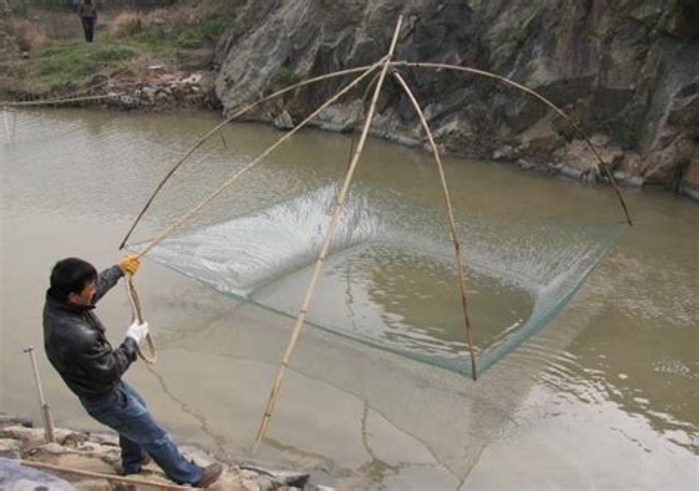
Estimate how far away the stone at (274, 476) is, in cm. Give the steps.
Edge pixels: (240, 468), (309, 478)
Actual size: about 33.2 cm
Size in the image = sqrt((309 - 240)^2 + (478 - 468)^2) = 70 px
Focal length: about 730 px
Distance = focal length * actual size / size in the image = 730 * 33.2 / 70 = 346.2 cm
